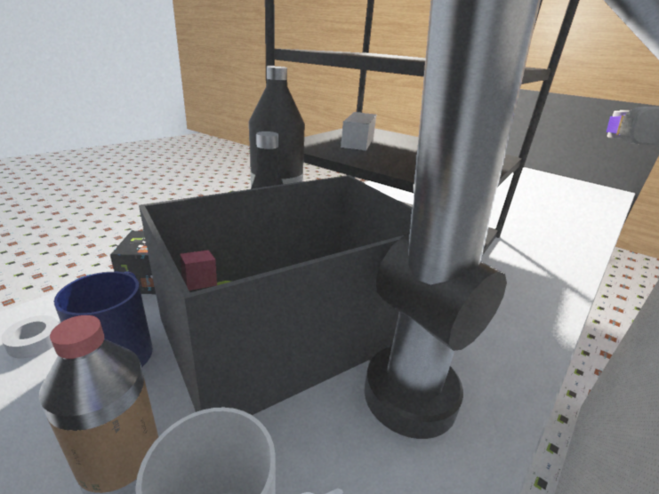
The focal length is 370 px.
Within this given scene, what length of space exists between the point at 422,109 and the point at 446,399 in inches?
11.29

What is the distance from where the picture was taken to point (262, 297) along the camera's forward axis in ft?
1.051

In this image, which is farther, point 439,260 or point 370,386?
point 370,386

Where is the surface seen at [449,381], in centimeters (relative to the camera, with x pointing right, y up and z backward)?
(13.0, -14.6, -40.0)

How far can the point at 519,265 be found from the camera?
708 millimetres

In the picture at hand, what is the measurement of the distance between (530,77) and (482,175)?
37.2 centimetres

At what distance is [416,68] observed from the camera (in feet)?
1.592

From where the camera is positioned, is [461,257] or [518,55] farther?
[461,257]

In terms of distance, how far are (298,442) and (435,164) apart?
0.958ft

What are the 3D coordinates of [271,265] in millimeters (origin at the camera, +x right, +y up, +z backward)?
(-89, -28, -560)

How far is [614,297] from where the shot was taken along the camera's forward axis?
2247 millimetres

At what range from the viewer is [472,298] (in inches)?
11.56

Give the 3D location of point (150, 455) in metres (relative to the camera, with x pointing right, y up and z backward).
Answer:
(-0.114, -0.132, -0.232)

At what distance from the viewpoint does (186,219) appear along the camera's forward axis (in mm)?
454

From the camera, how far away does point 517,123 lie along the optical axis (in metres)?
1.312

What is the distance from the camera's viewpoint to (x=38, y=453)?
334 mm

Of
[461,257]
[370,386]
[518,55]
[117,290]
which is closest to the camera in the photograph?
[518,55]

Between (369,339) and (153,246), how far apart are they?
266mm

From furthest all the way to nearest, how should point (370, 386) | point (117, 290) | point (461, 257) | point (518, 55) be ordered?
point (117, 290) → point (370, 386) → point (461, 257) → point (518, 55)

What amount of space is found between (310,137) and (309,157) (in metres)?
0.136

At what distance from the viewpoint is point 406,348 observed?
0.355m

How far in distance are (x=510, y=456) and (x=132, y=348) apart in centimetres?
41.3
